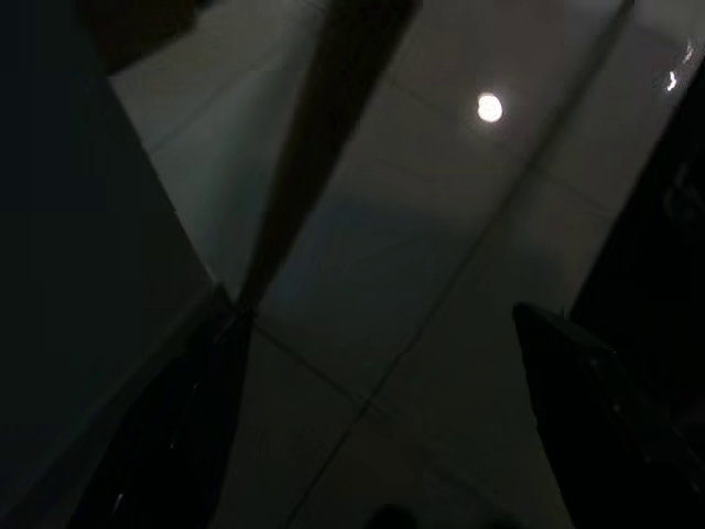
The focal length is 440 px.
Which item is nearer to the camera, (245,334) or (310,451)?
(245,334)

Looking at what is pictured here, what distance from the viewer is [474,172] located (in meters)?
0.90

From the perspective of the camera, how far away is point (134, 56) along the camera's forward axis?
917 mm

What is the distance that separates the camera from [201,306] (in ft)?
2.30

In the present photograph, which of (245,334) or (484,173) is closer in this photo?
(245,334)

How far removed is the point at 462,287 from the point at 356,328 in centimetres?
21.6

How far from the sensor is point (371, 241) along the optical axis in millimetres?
830

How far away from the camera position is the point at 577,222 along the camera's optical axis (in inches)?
34.53

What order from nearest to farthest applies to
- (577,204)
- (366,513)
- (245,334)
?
(245,334) → (366,513) → (577,204)

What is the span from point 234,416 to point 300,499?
640 mm

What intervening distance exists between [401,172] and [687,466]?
848mm

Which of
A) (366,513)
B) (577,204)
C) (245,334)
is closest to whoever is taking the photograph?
(245,334)

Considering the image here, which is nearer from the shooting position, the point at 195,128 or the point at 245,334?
the point at 245,334

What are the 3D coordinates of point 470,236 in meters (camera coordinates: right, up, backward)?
(0.233, 0.054, -0.853)

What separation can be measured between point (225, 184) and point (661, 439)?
0.85 metres

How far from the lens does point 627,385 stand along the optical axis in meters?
0.07

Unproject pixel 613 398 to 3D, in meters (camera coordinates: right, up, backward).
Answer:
(0.043, -0.022, -0.072)

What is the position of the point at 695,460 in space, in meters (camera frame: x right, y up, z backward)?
(0.050, -0.029, -0.063)

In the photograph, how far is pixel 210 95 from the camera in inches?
35.68

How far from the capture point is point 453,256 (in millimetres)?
838

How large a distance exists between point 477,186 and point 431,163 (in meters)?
0.10

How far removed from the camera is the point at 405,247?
83.4 centimetres

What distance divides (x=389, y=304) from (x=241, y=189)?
13.99 inches
